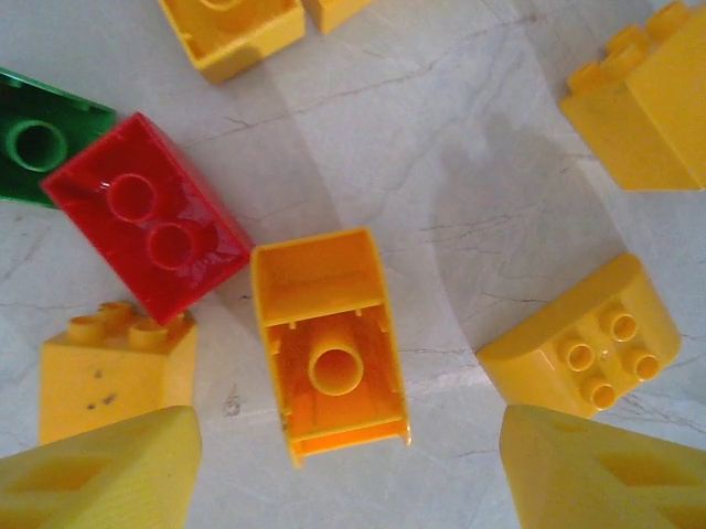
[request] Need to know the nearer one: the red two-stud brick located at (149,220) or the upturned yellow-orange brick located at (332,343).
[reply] the upturned yellow-orange brick
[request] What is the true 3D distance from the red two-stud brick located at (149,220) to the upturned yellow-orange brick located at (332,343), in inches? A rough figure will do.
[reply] about 3 inches
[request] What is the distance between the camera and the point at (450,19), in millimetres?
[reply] about 133 millimetres
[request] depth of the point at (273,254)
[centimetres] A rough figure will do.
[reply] about 12 centimetres
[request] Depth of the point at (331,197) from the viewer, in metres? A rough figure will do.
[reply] about 0.14 metres
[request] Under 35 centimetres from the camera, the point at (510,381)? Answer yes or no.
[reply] yes
